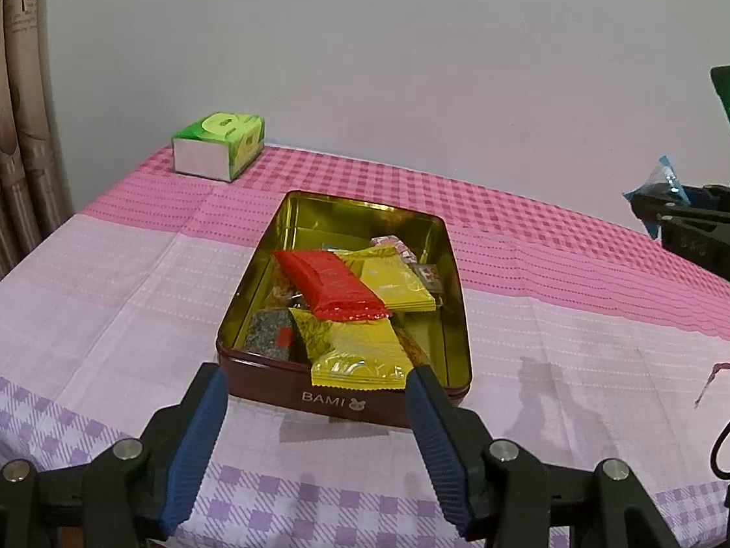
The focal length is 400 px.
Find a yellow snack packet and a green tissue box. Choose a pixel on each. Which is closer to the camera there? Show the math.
Yellow snack packet: at (360, 356), depth ≈ 23.9 cm
Green tissue box: at (215, 148), depth ≈ 51.9 cm
Comparison: 23.9 < 51.9
Closer: yellow snack packet
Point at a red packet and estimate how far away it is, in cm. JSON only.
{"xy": [330, 288], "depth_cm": 29.4}
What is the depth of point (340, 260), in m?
0.34
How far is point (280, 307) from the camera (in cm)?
32.4
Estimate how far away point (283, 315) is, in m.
0.30
